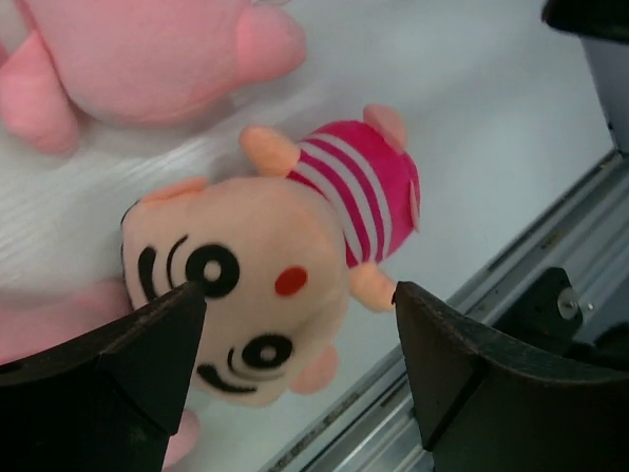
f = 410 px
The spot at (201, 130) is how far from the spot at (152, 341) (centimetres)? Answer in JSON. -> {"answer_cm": 16.6}
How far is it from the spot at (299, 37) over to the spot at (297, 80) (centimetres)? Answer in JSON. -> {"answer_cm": 8.0}
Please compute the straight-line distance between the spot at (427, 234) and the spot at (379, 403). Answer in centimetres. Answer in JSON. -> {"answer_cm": 13.4}
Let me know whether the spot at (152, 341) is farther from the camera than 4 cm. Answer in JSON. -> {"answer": true}
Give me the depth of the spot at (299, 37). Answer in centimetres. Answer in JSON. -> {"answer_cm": 18.9}
